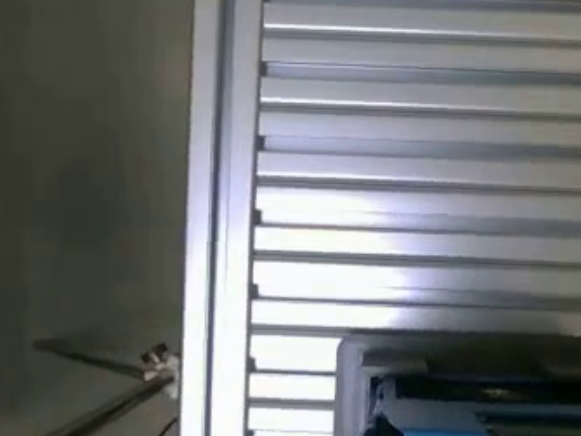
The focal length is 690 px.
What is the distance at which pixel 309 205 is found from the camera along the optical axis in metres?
0.371

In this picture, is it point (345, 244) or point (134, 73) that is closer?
point (345, 244)

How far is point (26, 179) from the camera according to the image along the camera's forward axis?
1287mm

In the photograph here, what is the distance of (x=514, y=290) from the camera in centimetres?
35.0

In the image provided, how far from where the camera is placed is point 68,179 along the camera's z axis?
1.274 meters

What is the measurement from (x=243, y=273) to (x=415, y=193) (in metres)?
0.102

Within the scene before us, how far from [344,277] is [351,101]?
3.71 inches

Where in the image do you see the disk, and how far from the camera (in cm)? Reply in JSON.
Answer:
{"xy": [531, 429], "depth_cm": 20.7}

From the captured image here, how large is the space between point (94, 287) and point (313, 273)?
3.144 feet

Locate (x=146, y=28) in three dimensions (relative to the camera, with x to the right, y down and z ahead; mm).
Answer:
(-246, -329, 1266)

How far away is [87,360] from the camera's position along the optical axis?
119.9 cm

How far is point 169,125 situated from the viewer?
1.247 meters

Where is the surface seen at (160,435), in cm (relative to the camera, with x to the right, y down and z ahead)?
(-22.6, 38.2, 121.9)

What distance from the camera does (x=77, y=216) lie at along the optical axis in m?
1.268

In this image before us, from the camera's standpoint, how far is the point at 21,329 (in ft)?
4.178

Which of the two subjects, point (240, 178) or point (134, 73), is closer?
point (240, 178)

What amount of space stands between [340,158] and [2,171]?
1068 mm

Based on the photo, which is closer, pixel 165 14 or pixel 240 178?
pixel 240 178
